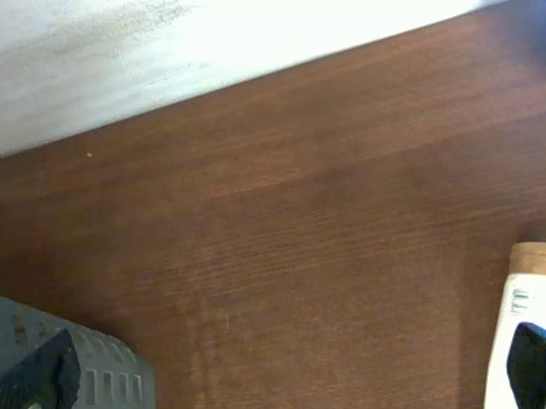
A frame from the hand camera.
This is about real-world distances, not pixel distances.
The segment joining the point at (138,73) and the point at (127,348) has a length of 30.6 cm.
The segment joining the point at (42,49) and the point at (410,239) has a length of 42.6 cm.
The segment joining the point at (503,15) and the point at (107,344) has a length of 52.2 cm.
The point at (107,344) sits 38.2 cm from the camera.
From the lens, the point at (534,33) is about 44.9 cm away.
